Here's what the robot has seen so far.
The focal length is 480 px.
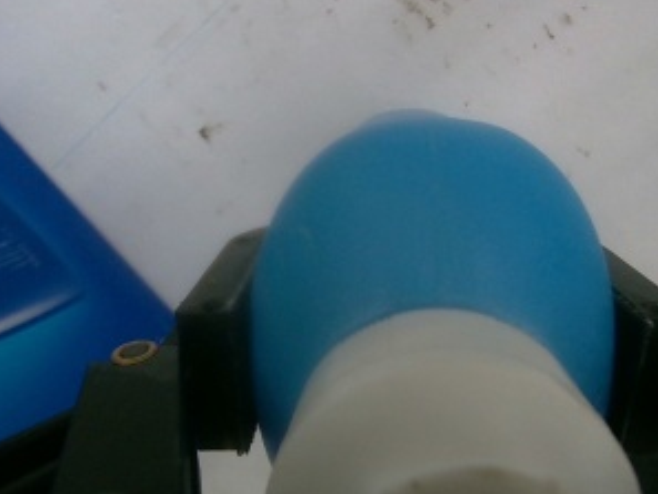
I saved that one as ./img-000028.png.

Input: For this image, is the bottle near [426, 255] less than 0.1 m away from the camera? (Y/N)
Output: Y
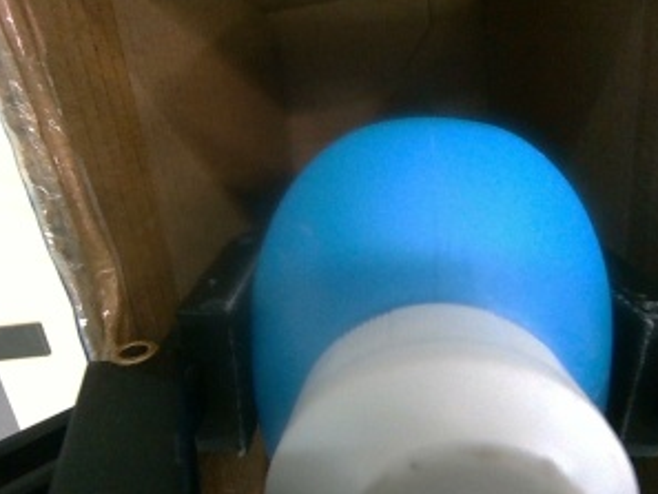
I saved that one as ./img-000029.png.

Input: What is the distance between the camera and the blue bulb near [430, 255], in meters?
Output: ~0.068 m
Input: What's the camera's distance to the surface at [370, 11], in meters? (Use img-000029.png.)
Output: ~0.207 m
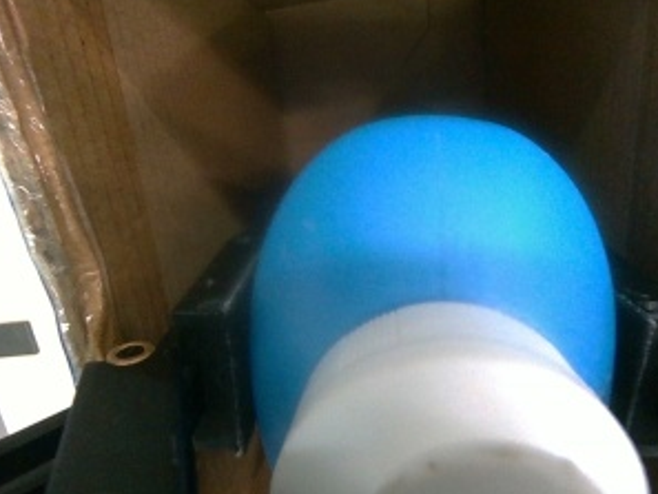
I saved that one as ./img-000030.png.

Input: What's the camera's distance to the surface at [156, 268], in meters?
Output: ~0.081 m
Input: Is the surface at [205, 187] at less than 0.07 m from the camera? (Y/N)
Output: N
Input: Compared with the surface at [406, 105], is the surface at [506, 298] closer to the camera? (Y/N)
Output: Y
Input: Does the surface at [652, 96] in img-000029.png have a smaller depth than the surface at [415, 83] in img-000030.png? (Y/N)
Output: Y
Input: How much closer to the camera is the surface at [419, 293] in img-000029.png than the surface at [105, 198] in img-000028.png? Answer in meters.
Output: 0.210 m
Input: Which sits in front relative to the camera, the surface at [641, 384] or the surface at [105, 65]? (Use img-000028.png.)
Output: the surface at [641, 384]
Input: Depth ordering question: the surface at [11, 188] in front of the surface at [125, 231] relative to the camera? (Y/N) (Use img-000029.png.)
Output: N
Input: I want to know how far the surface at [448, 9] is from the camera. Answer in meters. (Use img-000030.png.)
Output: ~0.200 m
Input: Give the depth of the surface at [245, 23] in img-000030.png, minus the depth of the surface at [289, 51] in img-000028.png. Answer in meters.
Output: -0.078 m
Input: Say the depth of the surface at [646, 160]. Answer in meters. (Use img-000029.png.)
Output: ~0.090 m
